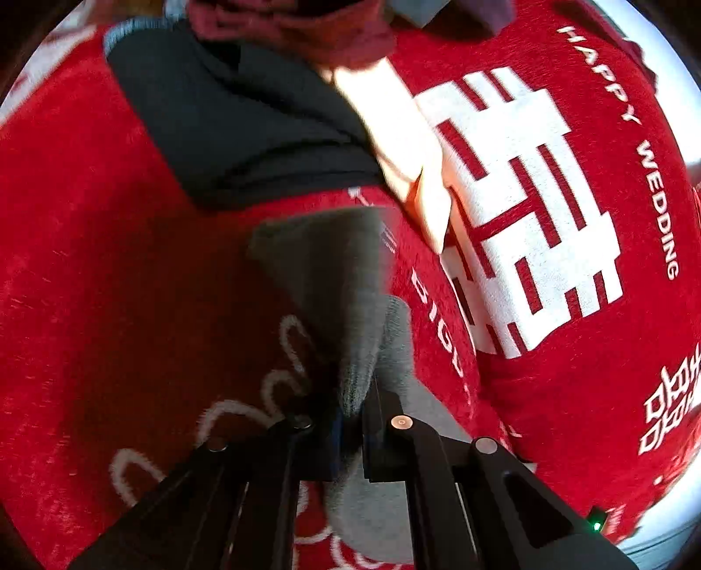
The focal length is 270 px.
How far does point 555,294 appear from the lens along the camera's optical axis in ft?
0.885

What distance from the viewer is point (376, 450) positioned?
72mm

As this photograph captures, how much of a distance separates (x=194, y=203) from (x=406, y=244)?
18.4 cm

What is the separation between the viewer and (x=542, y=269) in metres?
0.266

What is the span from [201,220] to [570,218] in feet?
1.185

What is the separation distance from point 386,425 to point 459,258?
26.8cm

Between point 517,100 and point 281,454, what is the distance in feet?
1.257

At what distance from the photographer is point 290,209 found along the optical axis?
0.134 metres

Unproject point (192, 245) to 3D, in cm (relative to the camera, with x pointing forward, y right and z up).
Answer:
(8.7, -5.9, 1.9)

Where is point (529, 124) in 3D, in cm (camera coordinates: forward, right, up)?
(21.7, 20.9, 20.4)

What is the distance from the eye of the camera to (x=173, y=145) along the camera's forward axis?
7.8 cm

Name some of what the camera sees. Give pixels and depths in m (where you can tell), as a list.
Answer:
- grey garment (332, 280)
- big white symbol (525, 210): 0.251 m
- red blanket (109, 307)
- dark garment (228, 122)

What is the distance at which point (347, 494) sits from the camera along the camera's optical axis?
9.4 cm

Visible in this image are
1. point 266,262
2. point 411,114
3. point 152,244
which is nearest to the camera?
point 152,244

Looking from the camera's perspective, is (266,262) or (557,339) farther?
(557,339)

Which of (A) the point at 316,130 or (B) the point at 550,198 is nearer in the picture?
(A) the point at 316,130

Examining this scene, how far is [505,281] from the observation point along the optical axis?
11.09 inches

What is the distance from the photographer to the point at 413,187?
247mm
